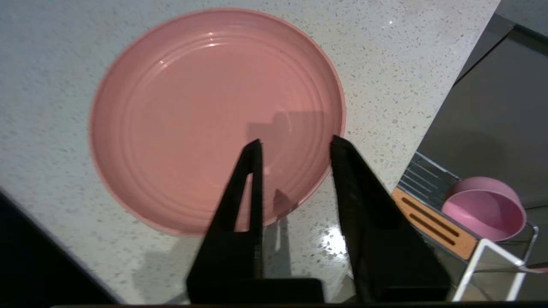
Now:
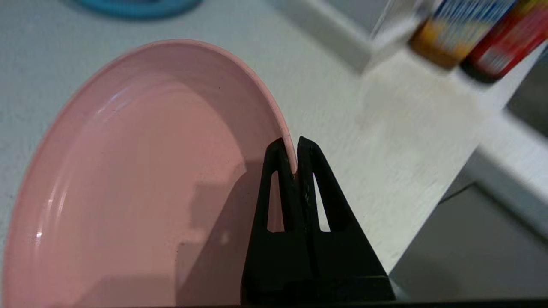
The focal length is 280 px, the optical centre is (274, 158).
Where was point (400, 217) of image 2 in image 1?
[429, 79]
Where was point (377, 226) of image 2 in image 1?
[406, 94]
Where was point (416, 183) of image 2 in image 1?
[442, 42]
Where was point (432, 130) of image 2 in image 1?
out of view
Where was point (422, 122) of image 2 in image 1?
out of view
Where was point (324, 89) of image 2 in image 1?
out of view
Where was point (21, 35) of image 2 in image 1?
out of view
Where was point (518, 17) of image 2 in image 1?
out of view
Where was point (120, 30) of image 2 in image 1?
out of view
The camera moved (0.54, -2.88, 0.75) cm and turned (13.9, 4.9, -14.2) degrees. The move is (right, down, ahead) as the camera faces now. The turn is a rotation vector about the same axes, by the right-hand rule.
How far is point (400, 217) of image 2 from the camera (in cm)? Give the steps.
Match in image 1: (429, 79)
Lens distortion: small
Without the rotation = (429, 79) rotated by (-13.9, -4.9, 14.2) degrees = (402, 185)
Disparity in y = 185 - 217 = -32 px
Pixels from centre = 185 - 158 = 27 px
Depth = (focal length * move down - pixels from centre * move ahead) / disparity = (280 * (-2.88) - 27 * 0.75) / (-32) = (-806.4 - 20.25) / (-32) = -826.65 / (-32) = 25.8 cm
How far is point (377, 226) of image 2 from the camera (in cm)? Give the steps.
Match in image 1: (406, 94)
Lens distortion: small
Without the rotation = (406, 94) rotated by (-13.9, -4.9, 14.2) degrees = (379, 193)
Disparity in y = 193 - 226 = -33 px
Pixels from centre = 193 - 158 = 35 px
Depth = (focal length * move down - pixels from centre * move ahead) / disparity = (280 * (-2.88) - 35 * 0.75) / (-33) = (-806.4 - 26.25) / (-33) = -832.65 / (-33) = 25.2 cm
